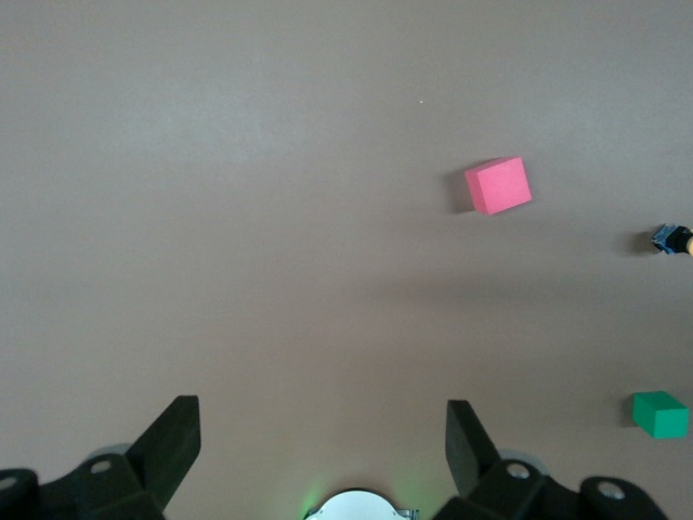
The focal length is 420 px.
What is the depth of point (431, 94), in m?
0.57
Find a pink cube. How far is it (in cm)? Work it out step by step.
Location: (499, 189)
Endpoints: (471, 193), (525, 177)
Size in the image = sqrt((525 - 471)^2 + (193 - 177)^2) = 56 px
Physical size ≈ 7.0 cm
Depth = focal length * physical size / size in the image = 420 * 7.0 / 56 = 52.5 cm
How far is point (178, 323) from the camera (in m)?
0.66
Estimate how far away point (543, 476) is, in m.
0.10
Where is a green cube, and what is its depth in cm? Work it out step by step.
Location: (661, 414)
Endpoints: (661, 391), (661, 438)
Size in the image = 438 - 391 = 47 px
Physical size ≈ 7.2 cm
Depth = focal length * physical size / size in the image = 420 * 7.2 / 47 = 64.3 cm
